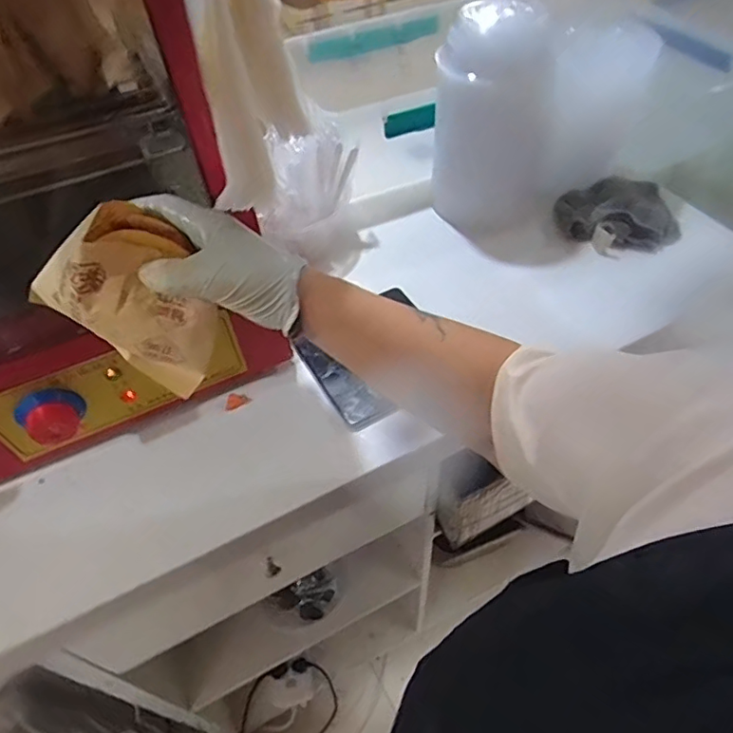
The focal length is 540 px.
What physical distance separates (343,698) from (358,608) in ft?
1.137

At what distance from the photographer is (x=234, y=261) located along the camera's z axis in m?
0.397

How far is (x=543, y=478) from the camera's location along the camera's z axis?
384 mm

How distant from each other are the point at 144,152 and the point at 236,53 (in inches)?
9.23

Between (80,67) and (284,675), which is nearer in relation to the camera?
(80,67)

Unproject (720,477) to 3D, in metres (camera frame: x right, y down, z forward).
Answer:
(0.144, 0.045, 0.219)

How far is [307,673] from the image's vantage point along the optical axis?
3.818 ft

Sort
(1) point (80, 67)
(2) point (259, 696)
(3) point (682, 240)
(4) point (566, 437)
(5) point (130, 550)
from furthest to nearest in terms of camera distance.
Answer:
(2) point (259, 696), (3) point (682, 240), (5) point (130, 550), (1) point (80, 67), (4) point (566, 437)

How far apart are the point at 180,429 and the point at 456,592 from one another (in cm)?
56.7

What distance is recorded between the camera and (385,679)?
116.6 centimetres

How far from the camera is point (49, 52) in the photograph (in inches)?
18.88

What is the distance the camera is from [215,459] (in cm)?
57.2

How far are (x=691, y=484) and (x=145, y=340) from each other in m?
0.353

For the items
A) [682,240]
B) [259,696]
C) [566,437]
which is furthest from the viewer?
[259,696]

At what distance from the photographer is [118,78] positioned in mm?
487

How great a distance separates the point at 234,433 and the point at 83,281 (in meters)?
0.250

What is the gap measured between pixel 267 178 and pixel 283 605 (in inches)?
30.83

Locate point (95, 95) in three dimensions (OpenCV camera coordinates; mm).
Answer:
(-248, -248, 499)

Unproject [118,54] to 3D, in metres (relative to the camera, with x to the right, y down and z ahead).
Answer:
(-0.216, -0.272, 0.474)

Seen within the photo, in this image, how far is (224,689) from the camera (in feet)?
3.134

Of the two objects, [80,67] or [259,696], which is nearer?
[80,67]

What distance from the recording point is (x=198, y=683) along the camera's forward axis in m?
0.933

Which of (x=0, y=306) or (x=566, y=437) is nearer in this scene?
(x=566, y=437)
